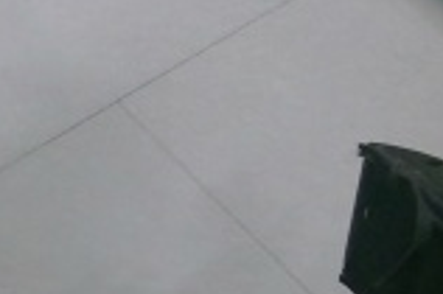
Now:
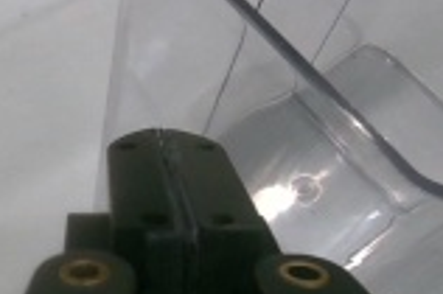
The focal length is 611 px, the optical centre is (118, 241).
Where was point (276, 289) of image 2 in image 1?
on the gripper
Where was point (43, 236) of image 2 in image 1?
out of view
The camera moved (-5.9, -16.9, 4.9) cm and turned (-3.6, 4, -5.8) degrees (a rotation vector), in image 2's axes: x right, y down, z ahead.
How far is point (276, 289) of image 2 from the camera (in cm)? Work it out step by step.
Same point in image 1: it moves with the camera, so can't triangulate
Depth ≈ 7.9 cm
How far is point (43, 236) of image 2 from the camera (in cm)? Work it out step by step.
Same point in image 1: out of view, so can't triangulate
Depth ≈ 16.9 cm
